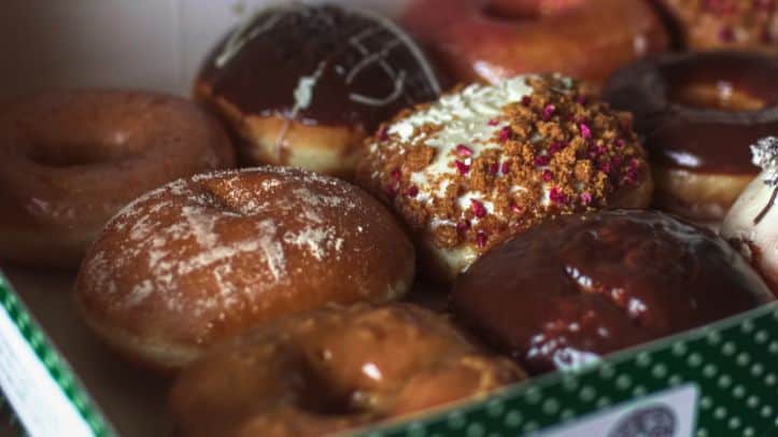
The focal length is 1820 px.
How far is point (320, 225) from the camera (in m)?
0.488
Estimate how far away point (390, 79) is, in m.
0.588
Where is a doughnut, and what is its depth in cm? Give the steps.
Pixel: (236, 261)
Edges: (74, 296), (397, 225)
Apparent span = sqrt((397 - 74)^2 + (296 - 225)^2) = 331 px
Actual span: about 8.7 cm
Distance from the camera = focal length * actual span / apparent span = 1820 * 8.7 / 331 = 47.8 cm
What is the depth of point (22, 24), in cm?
59.7
